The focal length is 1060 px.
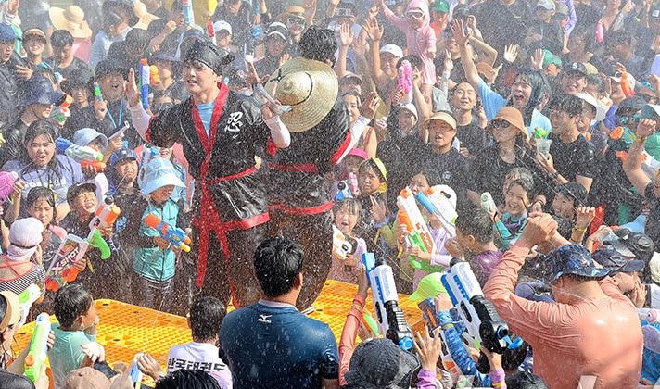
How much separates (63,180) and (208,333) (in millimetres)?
2529

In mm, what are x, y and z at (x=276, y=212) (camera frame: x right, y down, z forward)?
(-265, 90, 5245)

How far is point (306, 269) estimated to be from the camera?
5.23 metres

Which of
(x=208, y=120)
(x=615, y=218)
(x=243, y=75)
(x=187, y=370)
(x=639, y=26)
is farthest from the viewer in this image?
(x=639, y=26)

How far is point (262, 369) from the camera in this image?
328 cm

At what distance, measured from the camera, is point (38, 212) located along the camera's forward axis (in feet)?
17.7

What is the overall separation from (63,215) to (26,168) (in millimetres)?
409

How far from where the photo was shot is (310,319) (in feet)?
11.1

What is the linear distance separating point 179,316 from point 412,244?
127cm

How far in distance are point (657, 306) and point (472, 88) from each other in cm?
269

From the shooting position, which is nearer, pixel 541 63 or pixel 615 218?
pixel 615 218

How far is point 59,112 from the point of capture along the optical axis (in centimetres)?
677

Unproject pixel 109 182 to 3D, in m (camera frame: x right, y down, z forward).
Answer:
(-1.26, -0.07, 6.00)

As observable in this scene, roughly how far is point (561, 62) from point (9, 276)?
5.76 meters

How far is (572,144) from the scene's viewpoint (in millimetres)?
6465

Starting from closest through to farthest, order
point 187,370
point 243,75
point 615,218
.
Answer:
point 187,370, point 615,218, point 243,75

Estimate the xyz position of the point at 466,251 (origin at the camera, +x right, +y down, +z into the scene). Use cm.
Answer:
(68, 28, 538)

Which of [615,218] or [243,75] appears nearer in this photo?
[615,218]

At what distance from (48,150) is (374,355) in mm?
3335

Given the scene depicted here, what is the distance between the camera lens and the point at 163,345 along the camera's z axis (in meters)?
5.07

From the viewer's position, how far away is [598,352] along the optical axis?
3488 millimetres

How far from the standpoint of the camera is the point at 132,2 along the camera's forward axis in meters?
10.1

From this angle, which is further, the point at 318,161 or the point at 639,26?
the point at 639,26
